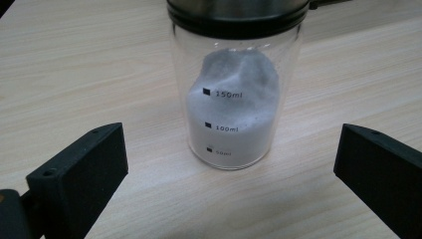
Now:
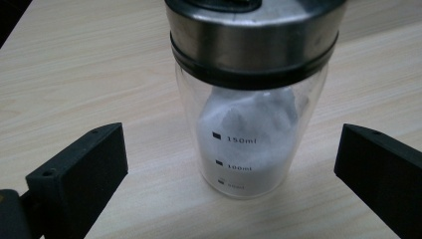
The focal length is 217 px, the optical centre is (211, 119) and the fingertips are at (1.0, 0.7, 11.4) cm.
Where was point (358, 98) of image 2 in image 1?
[334, 85]
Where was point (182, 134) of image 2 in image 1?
[172, 116]
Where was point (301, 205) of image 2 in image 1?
[284, 174]
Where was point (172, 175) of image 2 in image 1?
[162, 151]
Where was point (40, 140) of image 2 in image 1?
[27, 122]
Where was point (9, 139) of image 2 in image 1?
out of view
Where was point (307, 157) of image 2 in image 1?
[288, 134]
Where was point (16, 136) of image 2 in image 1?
[1, 119]
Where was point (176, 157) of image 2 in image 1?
[166, 136]
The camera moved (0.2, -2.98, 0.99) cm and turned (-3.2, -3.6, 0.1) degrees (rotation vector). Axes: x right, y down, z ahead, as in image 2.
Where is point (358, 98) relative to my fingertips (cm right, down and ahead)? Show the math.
Match in image 1: (334, 85)
Lens distortion: small
Corrected for the turn = (334, 85) rotated by (3.2, 3.6, -0.1) degrees = (354, 71)
Disparity in y = 71 - 98 = -27 px
Pixels from centre = 71 - 119 = -48 px
Depth = (focal length * move down - pixels from centre * move ahead) / disparity = (217 * (-2.98) - (-48) * 0.99) / (-27) = (-646.66 - (-47.52)) / (-27) = -599.14 / (-27) = 22.2 cm
Right of the camera: about 15.3 cm
Down from the camera: about -2.2 cm
Offset = (right, down, depth) - fingertips = (15.3, -2.2, 22.2) - (1.0, 0.7, 11.4) = (14.3, -2.9, 10.8) cm
Between the fingers? no
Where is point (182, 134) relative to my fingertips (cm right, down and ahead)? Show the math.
Match in image 1: (172, 116)
Lens distortion: small
Corrected for the turn = (172, 116) rotated by (3.2, 3.6, -0.1) degrees = (186, 104)
Disparity in y = 104 - 134 = -30 px
Pixels from centre = 104 - 119 = -15 px
Depth = (focal length * move down - pixels from centre * move ahead) / disparity = (217 * (-2.98) - (-15) * 0.99) / (-30) = (-646.66 - (-14.85)) / (-30) = -631.81 / (-30) = 21.1 cm
Right of the camera = (x - centre x) * depth / focal length = (182 - 211) * 21.1 / 217 = -2.8 cm
Down from the camera = (y - centre y) * depth / focal length = (134 - 119) * 21.1 / 217 = 1.5 cm
Offset = (right, down, depth) - fingertips = (-2.8, 1.5, 21.1) - (1.0, 0.7, 11.4) = (-3.8, 0.8, 9.7) cm
Between the fingers? no
